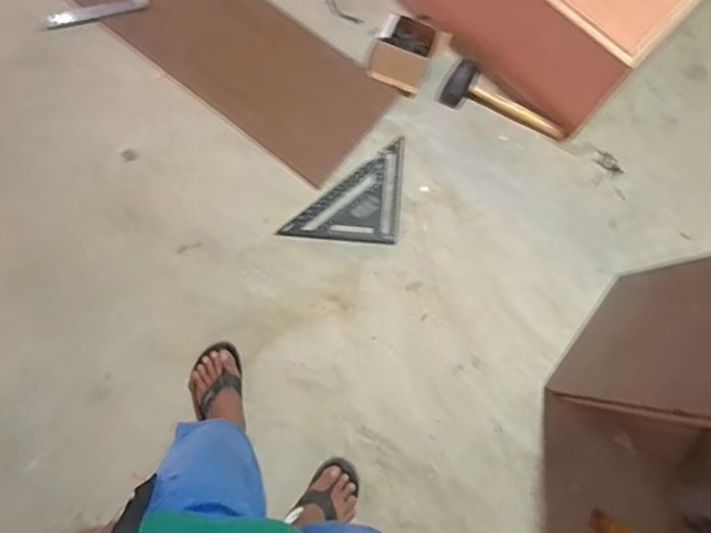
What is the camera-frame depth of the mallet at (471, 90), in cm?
154.1
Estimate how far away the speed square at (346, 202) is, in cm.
148.2
